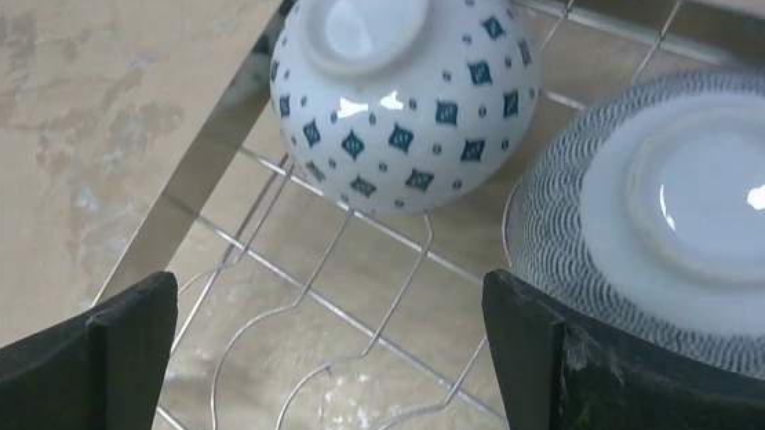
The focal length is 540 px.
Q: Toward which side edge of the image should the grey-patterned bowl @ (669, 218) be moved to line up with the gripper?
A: left
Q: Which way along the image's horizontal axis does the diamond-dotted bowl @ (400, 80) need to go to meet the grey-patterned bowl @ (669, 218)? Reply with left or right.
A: right
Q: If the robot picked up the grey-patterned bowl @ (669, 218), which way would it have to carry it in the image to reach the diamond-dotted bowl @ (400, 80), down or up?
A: up
